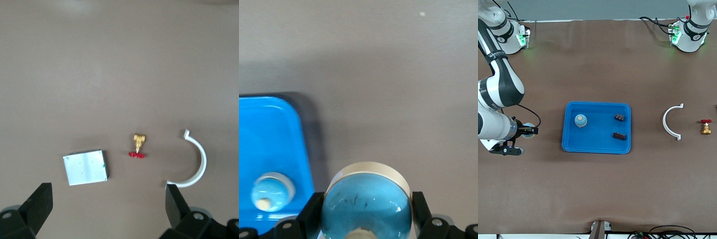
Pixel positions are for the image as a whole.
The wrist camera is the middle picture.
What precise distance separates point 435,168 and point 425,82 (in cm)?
13.6

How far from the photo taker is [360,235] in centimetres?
11.8

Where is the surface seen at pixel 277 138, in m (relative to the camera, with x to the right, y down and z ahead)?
(-0.125, 0.031, 0.351)

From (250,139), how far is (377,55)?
0.791 feet

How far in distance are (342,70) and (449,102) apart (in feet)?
0.506

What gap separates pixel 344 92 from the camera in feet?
1.018

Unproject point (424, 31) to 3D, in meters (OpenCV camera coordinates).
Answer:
(0.083, -0.112, 0.265)

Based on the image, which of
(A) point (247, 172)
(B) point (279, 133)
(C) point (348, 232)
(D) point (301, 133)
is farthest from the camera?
(A) point (247, 172)

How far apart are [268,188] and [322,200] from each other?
234 mm

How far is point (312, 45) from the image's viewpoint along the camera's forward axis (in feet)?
0.971

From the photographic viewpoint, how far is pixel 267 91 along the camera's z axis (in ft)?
1.081

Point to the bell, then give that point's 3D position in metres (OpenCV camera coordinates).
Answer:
[366,210], at (0.005, 0.052, 0.122)

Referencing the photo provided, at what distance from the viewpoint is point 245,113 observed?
34.6 cm

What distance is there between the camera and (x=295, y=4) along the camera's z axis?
0.926 ft

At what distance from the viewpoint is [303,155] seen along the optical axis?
0.317 m

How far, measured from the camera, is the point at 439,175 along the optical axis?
329mm

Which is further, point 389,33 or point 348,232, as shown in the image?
point 389,33

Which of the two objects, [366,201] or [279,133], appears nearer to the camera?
[366,201]
